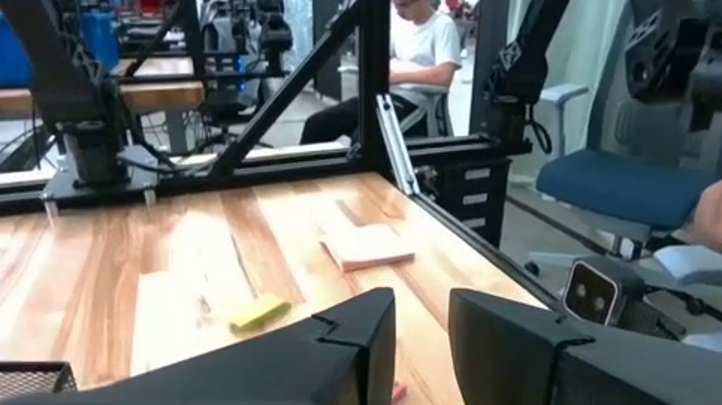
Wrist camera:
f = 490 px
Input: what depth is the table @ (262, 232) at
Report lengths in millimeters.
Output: around 556 mm
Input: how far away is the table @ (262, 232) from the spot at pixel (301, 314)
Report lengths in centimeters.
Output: around 17.6 cm
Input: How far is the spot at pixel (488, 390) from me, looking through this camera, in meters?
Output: around 0.081 m
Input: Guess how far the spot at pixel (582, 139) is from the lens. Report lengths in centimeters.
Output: around 203.9 cm
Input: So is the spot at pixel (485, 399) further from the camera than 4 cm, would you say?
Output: yes
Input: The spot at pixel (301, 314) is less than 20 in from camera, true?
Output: yes
